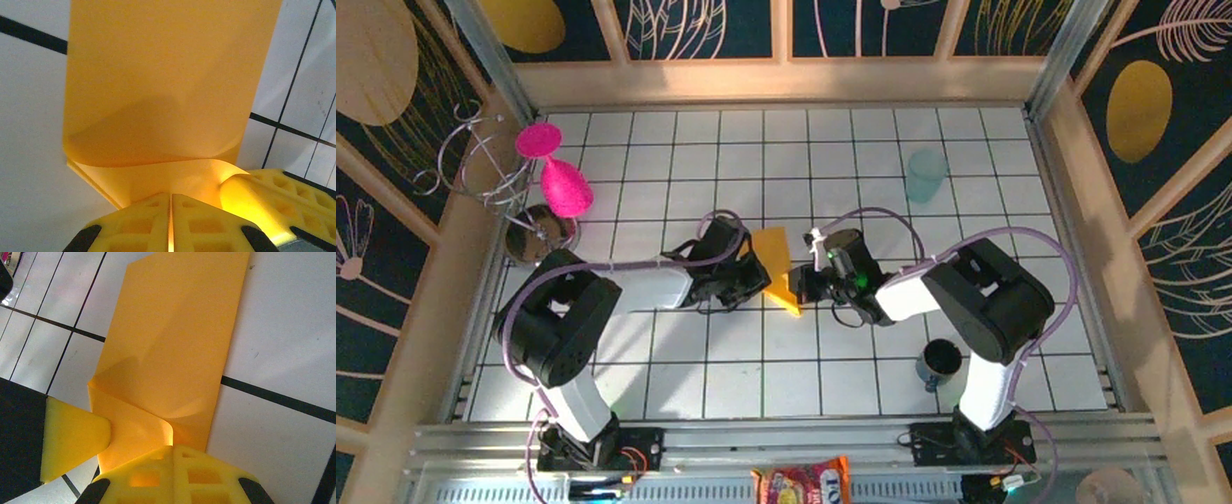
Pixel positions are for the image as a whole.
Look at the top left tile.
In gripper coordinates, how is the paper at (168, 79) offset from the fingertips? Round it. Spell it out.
left: zero inches, up: two inches, forward: one inch
